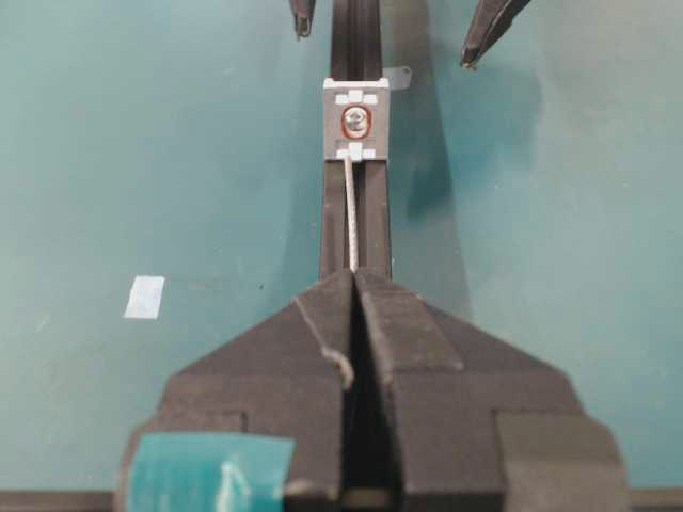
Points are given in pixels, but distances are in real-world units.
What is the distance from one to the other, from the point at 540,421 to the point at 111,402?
0.506 feet

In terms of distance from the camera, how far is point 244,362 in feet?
0.290

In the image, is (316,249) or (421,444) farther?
(316,249)

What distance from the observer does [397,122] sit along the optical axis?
0.289m

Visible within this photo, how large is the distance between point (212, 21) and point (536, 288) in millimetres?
210

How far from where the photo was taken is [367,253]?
0.195 meters

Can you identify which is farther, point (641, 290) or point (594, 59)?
point (594, 59)

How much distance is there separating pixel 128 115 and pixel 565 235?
0.181 m

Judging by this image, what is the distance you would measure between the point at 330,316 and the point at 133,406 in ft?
0.364

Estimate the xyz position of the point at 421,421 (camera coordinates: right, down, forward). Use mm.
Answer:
(9, 17, 77)

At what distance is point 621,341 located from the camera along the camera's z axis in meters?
0.217

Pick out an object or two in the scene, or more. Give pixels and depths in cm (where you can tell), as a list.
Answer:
- black rail [358, 37]: 26.9 cm
- wire [351, 219]

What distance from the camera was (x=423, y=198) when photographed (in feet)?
0.849

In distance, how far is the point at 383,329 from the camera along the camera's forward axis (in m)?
0.104

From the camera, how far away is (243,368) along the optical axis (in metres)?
0.086

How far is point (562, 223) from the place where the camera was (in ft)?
0.822

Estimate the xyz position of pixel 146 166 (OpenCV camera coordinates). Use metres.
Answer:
(-0.074, -0.038, 0.269)
